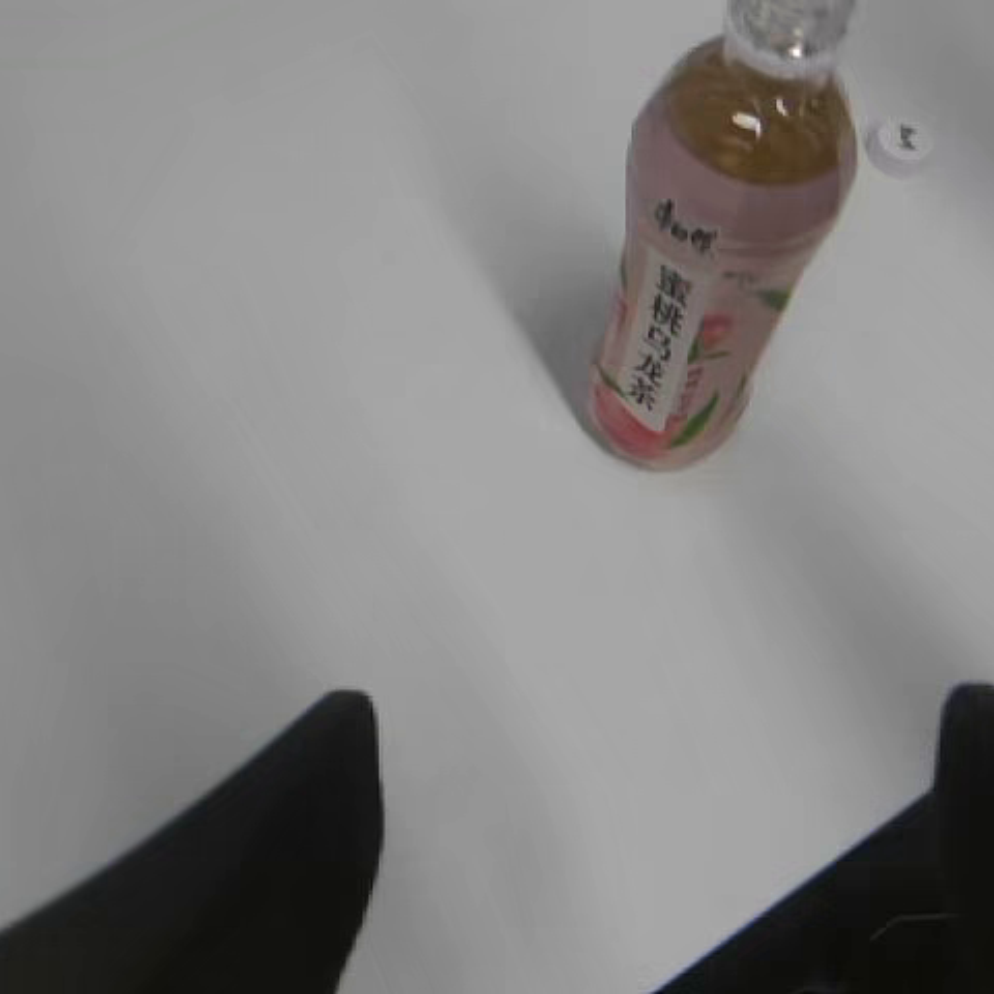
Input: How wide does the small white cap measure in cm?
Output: 3.1 cm
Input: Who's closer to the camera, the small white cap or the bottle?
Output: the bottle
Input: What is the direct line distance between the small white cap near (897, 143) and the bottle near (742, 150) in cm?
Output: 25.9 cm
